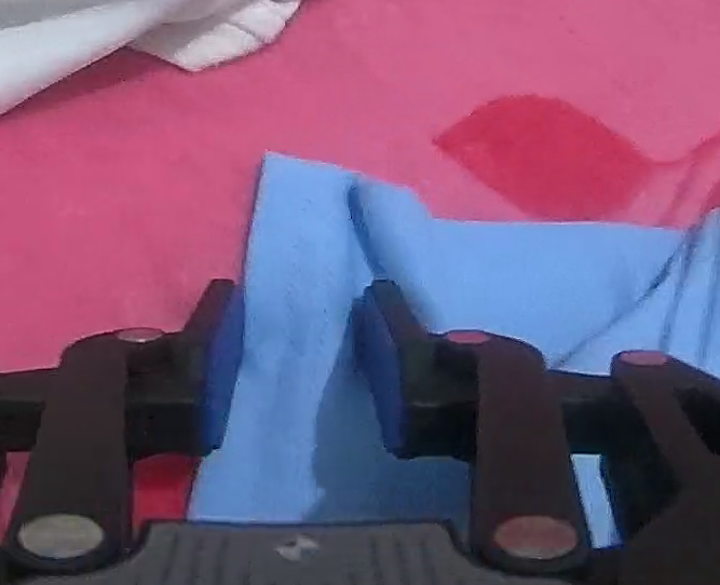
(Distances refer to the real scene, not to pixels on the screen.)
d(pixel x=594, y=60, pixel x=139, y=276): 6.1 in
distance from camera to pixel x=594, y=60: 9.4 in
pixel x=195, y=131 z distance from camera: 7.5 in
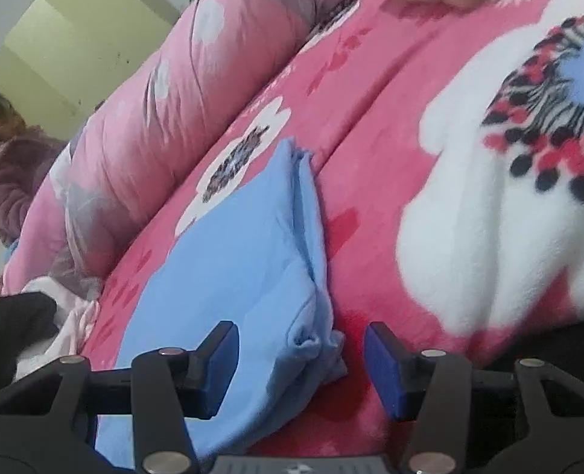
d(pixel x=369, y=122, pixel x=332, y=355): 8.7 in
distance from camera to pixel x=332, y=355: 6.9 in
pixel x=369, y=122 z distance from camera: 13.5 in
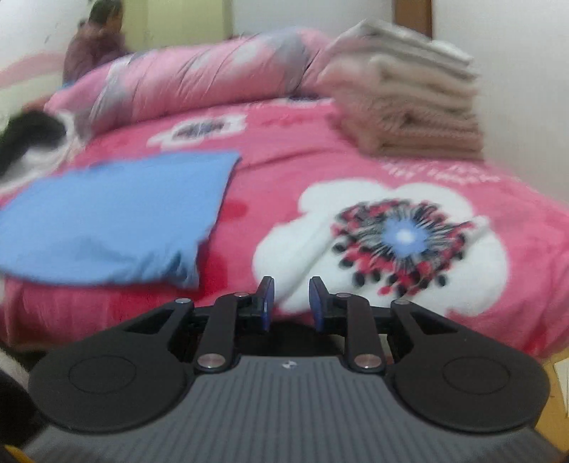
d(pixel x=331, y=14, pixel x=62, y=227): 111.7 in
distance from camera to pixel x=331, y=14: 80.1 in
pixel x=295, y=108 z distance from camera: 30.9 in
